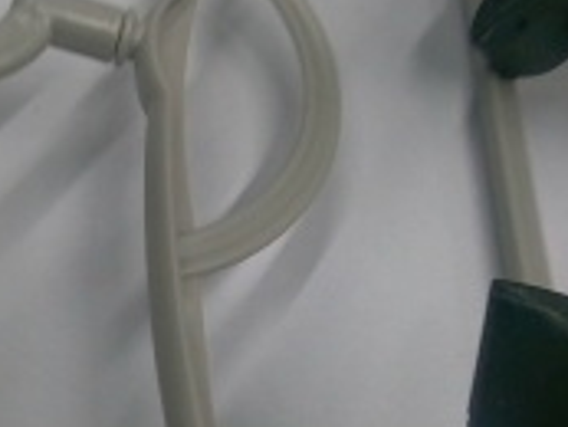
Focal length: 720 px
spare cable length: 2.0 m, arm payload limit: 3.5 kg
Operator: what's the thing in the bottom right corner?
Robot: a dark block-like piece, maybe a gripper finger
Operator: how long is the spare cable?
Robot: 2.0 m
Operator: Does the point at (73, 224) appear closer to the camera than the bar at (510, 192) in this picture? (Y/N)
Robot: Y
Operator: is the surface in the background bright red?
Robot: No, the background surface is a pale whitish grey.
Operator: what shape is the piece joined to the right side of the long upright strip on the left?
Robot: a curved arc, like a D-shaped loop
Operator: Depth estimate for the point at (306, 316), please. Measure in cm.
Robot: 17.2 centimeters
